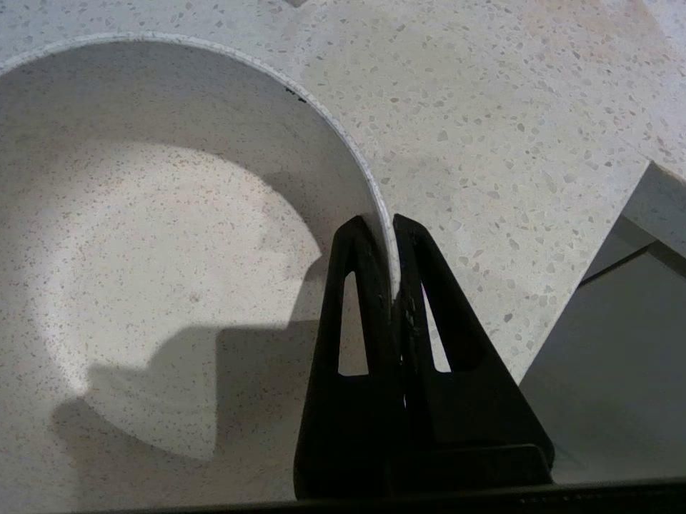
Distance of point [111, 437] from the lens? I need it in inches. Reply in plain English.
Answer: 5.8 in.
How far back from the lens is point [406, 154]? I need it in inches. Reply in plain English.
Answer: About 7.6 in from the camera.
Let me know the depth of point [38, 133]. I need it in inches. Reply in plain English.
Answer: It's about 5.6 in away.
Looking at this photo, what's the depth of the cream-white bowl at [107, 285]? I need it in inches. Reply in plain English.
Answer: Estimated at 6.5 in.
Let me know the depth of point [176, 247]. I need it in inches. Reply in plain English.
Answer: Around 6.7 in.
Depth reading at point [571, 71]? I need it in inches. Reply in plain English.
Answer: Maybe 8.5 in.
